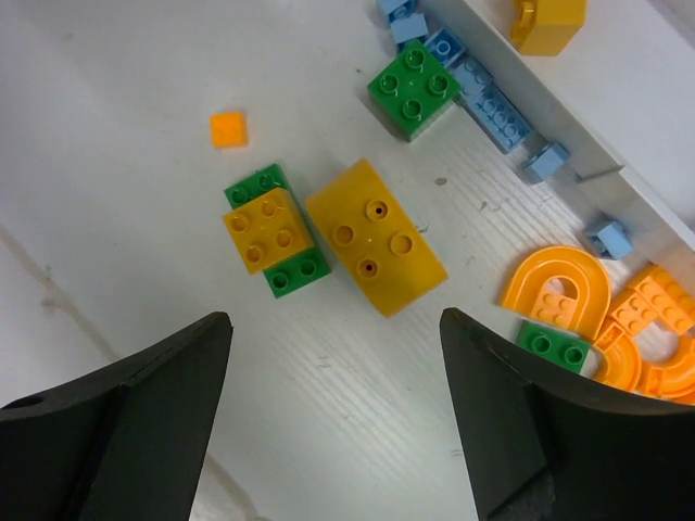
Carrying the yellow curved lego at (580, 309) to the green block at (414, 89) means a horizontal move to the left in the frame.
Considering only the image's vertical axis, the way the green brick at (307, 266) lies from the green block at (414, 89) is down.
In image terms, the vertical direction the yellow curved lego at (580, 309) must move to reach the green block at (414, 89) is up.
